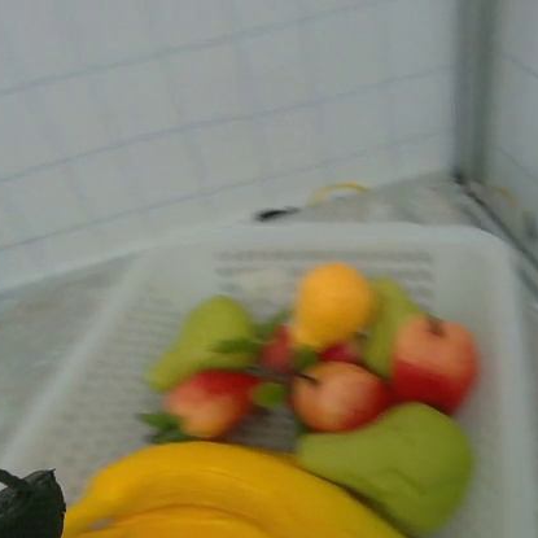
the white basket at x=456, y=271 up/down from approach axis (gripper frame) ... down 5 centimetres
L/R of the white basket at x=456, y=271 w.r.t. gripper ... right
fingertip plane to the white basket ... 25 centimetres
